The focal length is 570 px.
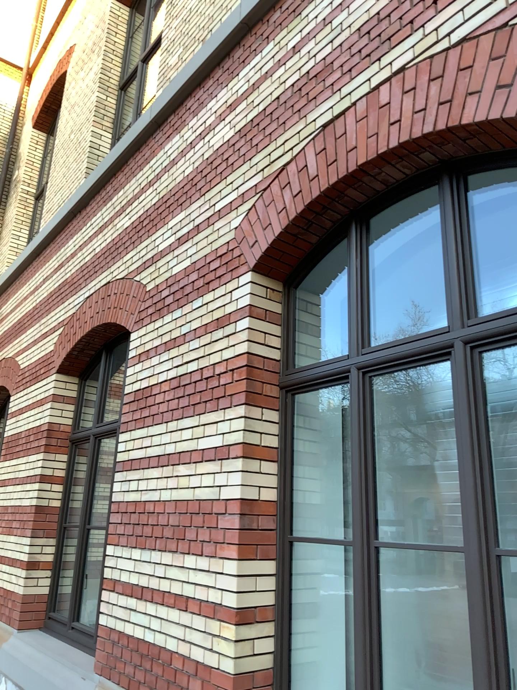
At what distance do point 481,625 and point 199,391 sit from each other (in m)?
1.96

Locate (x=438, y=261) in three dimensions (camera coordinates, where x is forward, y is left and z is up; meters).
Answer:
(3.29, -1.04, 0.44)

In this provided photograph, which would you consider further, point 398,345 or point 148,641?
point 148,641

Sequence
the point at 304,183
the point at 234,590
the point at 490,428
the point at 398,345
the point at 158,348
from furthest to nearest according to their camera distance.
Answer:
1. the point at 158,348
2. the point at 304,183
3. the point at 234,590
4. the point at 398,345
5. the point at 490,428

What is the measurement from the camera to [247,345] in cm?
322

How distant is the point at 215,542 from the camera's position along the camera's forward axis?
2.99 m

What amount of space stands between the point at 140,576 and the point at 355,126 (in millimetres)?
2842

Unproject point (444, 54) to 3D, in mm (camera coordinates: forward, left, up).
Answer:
(2426, -794, 1205)

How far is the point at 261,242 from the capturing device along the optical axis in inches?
127

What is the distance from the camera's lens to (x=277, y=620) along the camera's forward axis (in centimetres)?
283

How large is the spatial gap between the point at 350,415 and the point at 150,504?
1.54 metres

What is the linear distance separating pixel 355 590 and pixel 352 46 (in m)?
2.63

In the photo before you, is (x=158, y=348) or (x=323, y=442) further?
(x=158, y=348)

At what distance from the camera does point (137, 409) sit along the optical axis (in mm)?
4082

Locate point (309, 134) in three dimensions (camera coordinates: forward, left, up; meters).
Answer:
(3.14, -0.29, 1.11)

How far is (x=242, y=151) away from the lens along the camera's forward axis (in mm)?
3648

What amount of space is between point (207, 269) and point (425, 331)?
1624 mm

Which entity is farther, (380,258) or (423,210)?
(380,258)

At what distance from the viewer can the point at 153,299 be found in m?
4.26

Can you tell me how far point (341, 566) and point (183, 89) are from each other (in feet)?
12.6

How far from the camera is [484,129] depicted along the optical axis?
222 centimetres

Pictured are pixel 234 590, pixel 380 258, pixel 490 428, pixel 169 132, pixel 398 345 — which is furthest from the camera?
pixel 169 132

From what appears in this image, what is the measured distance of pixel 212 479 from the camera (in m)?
3.12
